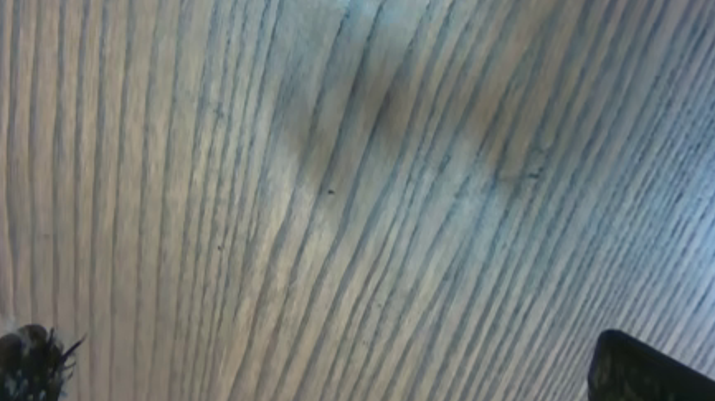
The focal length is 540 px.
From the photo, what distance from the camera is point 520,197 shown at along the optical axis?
16.8 centimetres

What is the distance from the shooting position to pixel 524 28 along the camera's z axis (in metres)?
0.149

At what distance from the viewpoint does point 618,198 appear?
0.162 m

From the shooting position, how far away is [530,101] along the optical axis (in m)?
0.156

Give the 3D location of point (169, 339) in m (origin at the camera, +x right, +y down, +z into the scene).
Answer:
(-0.080, 0.058, 0.227)

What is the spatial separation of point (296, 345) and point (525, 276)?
0.091m

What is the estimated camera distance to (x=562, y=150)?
160 mm

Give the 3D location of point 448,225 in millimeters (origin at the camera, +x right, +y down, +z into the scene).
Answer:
(29, 8, 177)

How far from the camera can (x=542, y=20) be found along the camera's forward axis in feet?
0.482

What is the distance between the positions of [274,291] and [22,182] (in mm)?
115

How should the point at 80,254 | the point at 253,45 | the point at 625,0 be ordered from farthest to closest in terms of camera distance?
the point at 80,254, the point at 253,45, the point at 625,0

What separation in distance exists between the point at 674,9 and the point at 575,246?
0.073m

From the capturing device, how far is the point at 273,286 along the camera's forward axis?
0.667ft

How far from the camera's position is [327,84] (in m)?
0.168

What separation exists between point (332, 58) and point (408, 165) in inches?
1.64

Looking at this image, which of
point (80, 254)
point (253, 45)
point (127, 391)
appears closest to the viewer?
point (253, 45)

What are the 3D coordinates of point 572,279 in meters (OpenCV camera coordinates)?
(0.068, 0.025, 0.175)

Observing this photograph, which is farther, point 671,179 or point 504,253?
point 504,253

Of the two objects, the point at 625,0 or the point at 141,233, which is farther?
the point at 141,233

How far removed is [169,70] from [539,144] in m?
0.123

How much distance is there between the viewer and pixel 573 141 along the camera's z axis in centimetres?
15.8

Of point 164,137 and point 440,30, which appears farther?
point 164,137

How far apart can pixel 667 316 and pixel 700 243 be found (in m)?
0.026
